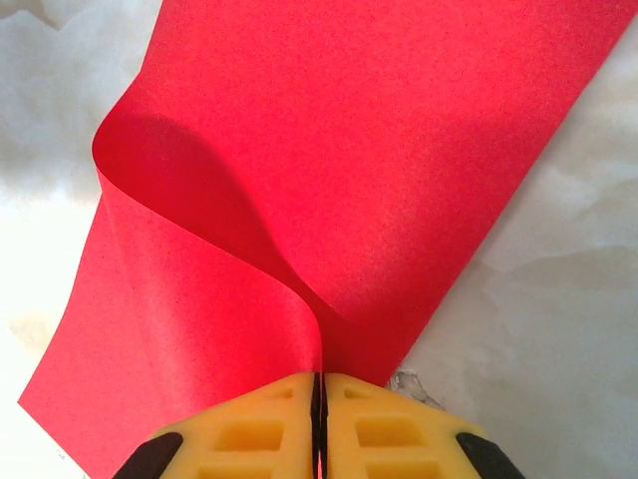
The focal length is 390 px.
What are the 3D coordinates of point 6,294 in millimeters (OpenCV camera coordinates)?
(-114, 19, 141)

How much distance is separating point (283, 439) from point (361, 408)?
0.053 ft

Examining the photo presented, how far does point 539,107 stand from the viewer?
0.226 ft

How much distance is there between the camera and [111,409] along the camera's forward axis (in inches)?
4.93

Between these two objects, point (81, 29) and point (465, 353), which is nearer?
point (465, 353)

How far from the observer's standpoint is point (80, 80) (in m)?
0.113

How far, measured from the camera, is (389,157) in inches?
3.13

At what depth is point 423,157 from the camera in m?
0.077

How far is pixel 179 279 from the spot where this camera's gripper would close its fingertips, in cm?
4.7

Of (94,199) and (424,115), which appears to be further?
(94,199)

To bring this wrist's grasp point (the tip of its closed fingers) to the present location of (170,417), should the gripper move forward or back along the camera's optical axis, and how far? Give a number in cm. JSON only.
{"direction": "forward", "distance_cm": 1.9}

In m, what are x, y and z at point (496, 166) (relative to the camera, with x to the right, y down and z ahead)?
(0.033, -0.014, 0.072)

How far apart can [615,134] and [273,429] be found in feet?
0.257

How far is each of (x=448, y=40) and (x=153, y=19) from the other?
0.248 ft

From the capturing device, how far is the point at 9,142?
0.129 m

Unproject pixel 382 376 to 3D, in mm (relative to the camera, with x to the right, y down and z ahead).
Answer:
(14, 29, 86)

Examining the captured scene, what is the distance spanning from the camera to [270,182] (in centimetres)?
9.1

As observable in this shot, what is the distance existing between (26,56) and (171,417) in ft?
0.391

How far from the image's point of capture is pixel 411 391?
86 mm

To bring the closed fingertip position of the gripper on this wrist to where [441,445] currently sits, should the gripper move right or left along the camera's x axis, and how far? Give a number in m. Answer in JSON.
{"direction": "right", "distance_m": 0.018}

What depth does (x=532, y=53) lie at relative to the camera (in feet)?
0.223

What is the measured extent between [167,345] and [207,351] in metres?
0.013

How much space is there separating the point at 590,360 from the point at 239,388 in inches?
3.08

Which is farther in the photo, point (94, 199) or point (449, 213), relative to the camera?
point (94, 199)

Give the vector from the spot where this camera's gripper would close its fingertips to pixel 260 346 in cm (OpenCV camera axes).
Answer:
(-1.5, -1.0, 0.4)
